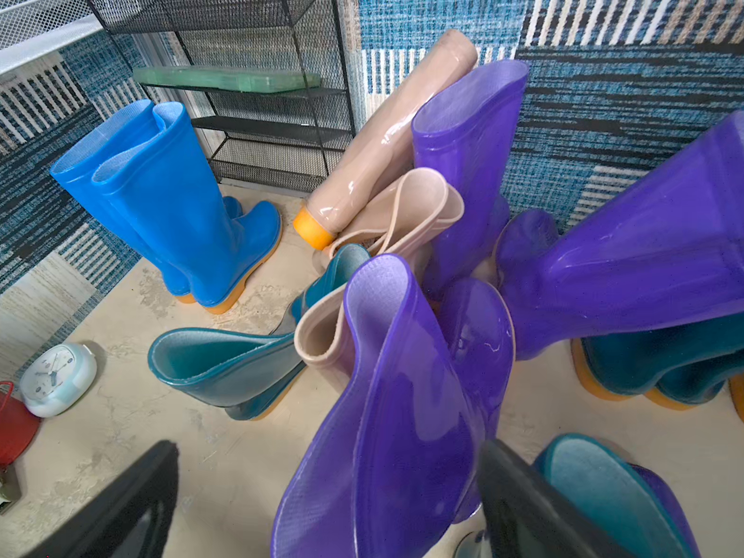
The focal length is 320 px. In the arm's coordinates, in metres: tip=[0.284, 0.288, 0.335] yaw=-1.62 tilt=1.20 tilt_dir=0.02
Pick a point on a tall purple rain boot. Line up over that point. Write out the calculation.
Tall purple rain boot: pixel (679, 255)
Spot straight below the gripper: (355, 508)
Error right in the image: about 0.239 m
Error up in the image: about 0.144 m
Image right, in the arm's axes = (cos(yaw), sin(yaw)) = (cos(-1.62), sin(-1.62)) = (-0.049, -0.999)
Image up, in the arm's axes = (-sin(yaw), cos(yaw)) = (0.999, -0.049)
Move = error right * image right + error up * image up = 0.239 * (-0.049, -0.999) + 0.144 * (0.999, -0.049) = (0.132, -0.246) m
Target = tip + move = (0.284, 0.288) + (0.132, -0.246) = (0.416, 0.042) m
Distance to move = sqrt(0.132^2 + (-0.246)^2) = 0.279 m
Lined up before moving (within 0.02 m)? 0.279 >= 0.02, so no
